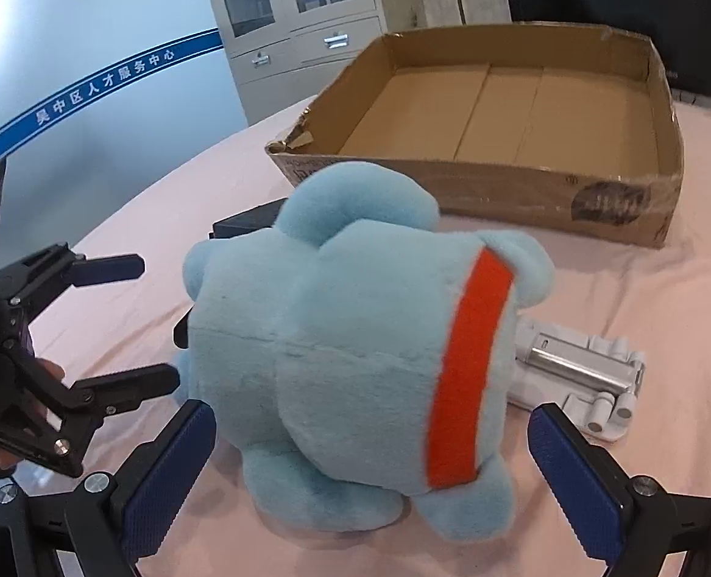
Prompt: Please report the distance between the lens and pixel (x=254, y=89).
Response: 138 centimeters

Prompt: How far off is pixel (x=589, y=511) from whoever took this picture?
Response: 6 centimeters

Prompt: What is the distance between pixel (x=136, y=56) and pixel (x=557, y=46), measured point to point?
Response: 158 centimeters

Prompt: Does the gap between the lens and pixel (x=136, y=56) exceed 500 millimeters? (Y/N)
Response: Y

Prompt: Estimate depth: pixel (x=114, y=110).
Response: 119 centimeters

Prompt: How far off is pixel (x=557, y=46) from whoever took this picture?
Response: 42 centimeters

